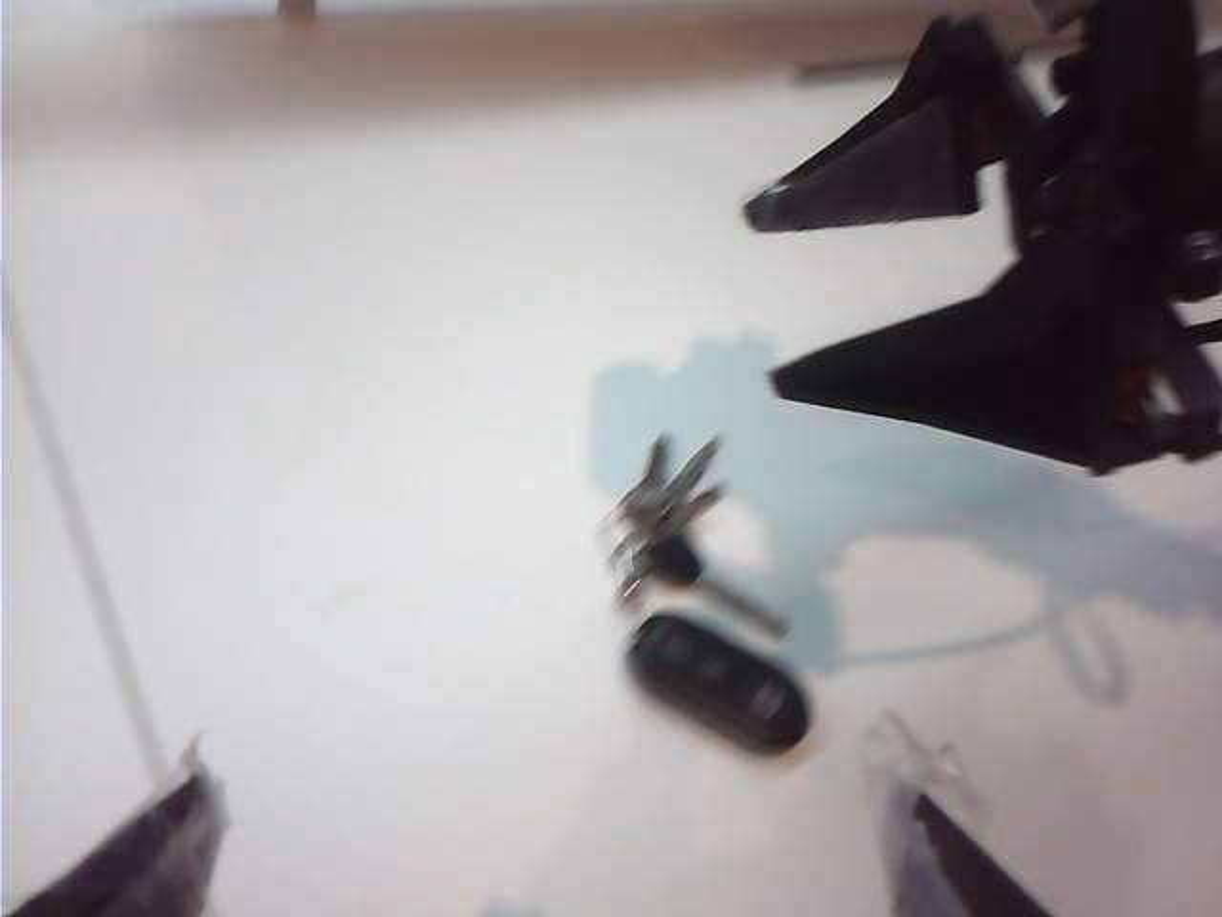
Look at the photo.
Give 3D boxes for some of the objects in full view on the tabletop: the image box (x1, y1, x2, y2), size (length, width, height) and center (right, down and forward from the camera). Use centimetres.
black car key fob: [628, 613, 810, 753], [6.6, 2.7, 1.9], [3.7, 8.2, 31.0] cm

